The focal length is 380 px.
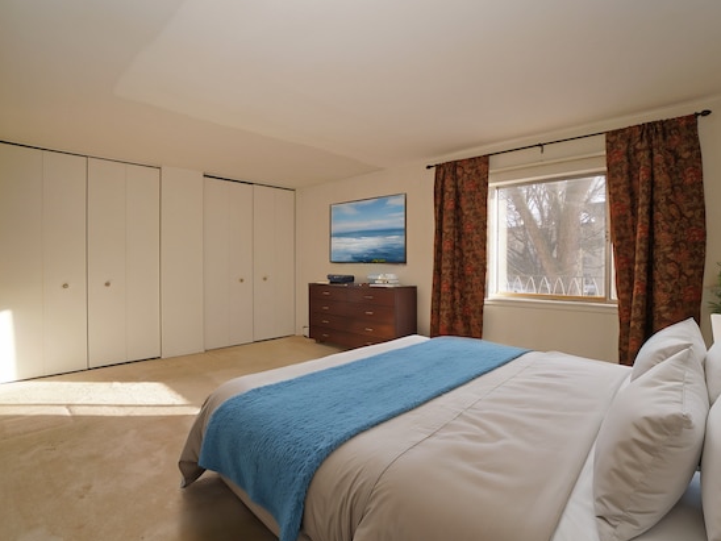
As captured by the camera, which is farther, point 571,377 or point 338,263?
point 338,263

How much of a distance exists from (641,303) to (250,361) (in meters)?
3.93

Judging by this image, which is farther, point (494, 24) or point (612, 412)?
point (494, 24)

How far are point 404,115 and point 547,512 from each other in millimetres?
2875

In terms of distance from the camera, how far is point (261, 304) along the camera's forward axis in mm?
5764

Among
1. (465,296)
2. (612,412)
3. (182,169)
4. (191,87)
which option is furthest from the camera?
(182,169)

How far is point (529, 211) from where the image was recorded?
3.82 meters

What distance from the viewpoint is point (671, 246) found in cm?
283

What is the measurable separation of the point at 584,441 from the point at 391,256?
3.70 metres

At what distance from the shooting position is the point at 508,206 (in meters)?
3.98

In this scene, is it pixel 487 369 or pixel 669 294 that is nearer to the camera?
pixel 487 369

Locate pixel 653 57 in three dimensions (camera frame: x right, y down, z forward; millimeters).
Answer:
(1727, -1255, 2172)

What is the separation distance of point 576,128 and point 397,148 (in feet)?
5.49

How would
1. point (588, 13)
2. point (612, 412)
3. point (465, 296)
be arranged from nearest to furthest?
point (612, 412) < point (588, 13) < point (465, 296)

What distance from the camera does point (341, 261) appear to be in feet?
18.0

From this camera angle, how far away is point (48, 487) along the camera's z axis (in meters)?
2.05

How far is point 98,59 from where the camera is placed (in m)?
2.33

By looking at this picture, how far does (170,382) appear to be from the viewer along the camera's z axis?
3.77 meters

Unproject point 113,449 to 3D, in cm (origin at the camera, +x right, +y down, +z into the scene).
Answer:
(-152, 111, 244)

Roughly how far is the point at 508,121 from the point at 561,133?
0.60 meters

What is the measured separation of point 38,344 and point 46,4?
341 cm

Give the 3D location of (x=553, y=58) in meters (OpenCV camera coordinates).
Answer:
(1.14, -1.25, 2.20)

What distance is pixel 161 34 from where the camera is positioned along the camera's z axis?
6.81 ft
